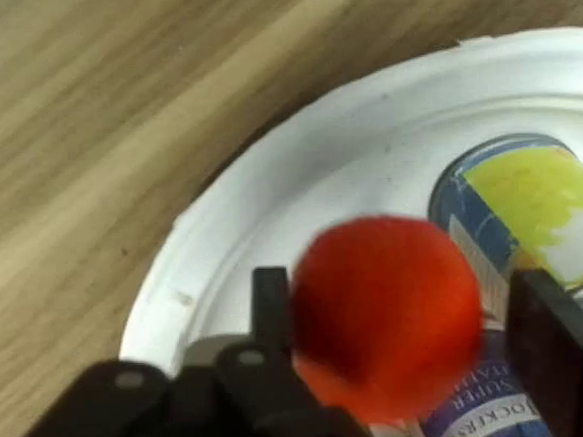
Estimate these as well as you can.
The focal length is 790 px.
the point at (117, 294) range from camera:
22cm
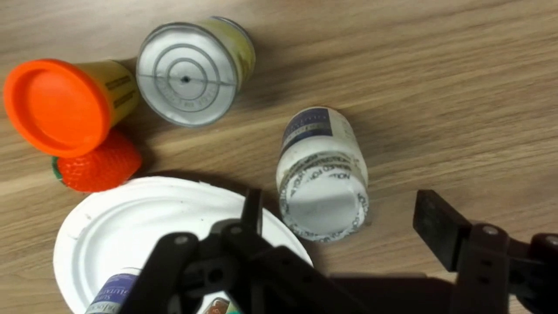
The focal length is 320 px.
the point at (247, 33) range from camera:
19cm
